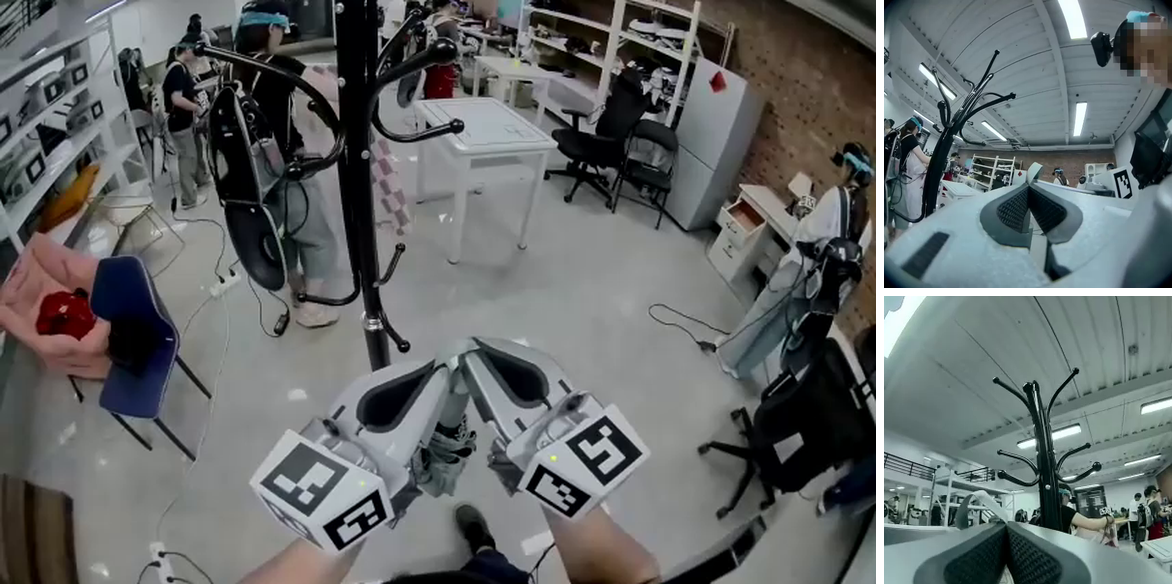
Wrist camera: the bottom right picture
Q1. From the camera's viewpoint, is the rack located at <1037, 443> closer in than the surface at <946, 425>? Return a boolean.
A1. true

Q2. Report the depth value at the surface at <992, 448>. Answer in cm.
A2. about 353.1 centimeters

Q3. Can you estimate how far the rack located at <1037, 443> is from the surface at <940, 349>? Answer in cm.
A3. about 174.5 centimeters

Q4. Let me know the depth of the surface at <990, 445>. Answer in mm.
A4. about 3338 millimeters

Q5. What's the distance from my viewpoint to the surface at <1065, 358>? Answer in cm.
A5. about 168.1 centimeters

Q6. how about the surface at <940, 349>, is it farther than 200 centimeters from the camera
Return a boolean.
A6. false

